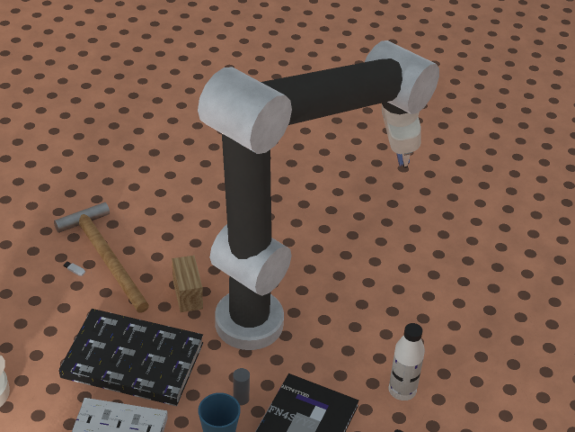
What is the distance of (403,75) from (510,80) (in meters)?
0.818

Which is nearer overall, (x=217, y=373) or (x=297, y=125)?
(x=217, y=373)

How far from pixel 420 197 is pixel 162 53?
76.9 cm

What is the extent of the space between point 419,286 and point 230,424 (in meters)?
0.527

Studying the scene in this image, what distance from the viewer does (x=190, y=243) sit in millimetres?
2103

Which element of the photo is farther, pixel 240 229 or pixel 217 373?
pixel 217 373

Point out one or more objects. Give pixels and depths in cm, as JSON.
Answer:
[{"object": "block", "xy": [187, 283], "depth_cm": 194.2}, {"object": "book", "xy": [132, 356], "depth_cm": 185.9}]

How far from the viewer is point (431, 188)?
7.386 ft

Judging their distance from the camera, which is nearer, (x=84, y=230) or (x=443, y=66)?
(x=84, y=230)

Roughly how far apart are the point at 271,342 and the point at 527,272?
543 millimetres

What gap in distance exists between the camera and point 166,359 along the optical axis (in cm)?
185.8

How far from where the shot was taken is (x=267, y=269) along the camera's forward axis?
178.4cm

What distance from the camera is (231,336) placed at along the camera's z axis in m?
1.892

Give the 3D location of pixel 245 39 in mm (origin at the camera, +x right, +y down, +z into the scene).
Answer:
(-104, -441, 2631)

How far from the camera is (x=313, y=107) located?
165.1 centimetres

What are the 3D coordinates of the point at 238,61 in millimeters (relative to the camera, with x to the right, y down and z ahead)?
(-119, -375, 2560)

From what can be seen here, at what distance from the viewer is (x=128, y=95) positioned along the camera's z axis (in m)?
2.444

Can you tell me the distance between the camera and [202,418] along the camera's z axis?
1738 millimetres
